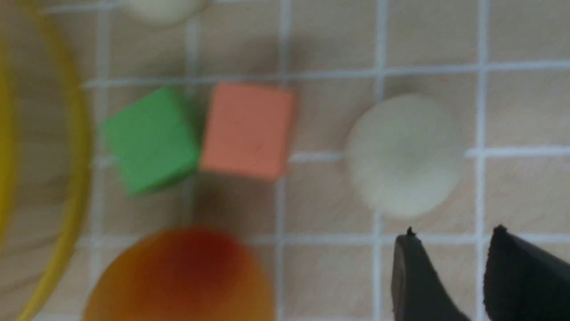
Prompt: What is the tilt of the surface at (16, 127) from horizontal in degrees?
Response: 89 degrees.

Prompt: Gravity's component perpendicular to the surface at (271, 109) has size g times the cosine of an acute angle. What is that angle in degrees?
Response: 5 degrees.

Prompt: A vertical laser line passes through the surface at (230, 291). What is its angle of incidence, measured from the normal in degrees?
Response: 69 degrees.

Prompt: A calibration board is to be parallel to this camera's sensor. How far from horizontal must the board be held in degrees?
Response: 8 degrees.

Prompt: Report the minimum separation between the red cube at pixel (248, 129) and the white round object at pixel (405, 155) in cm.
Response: 2.6 cm.

